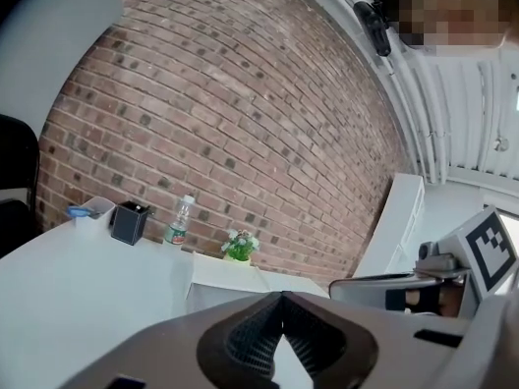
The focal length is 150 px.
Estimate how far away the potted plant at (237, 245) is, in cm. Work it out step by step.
Real span ≈ 10.6 cm
Opposite edges: (226, 241), (252, 251)
Span in pixels = √((252 - 226)² + (251 - 241)²) = 28 px
Depth = focal length × real span / span in pixels = 150 × 10.6 / 28 = 56.8 cm
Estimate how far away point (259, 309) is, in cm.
7.4
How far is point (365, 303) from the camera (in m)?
0.115
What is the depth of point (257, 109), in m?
0.555
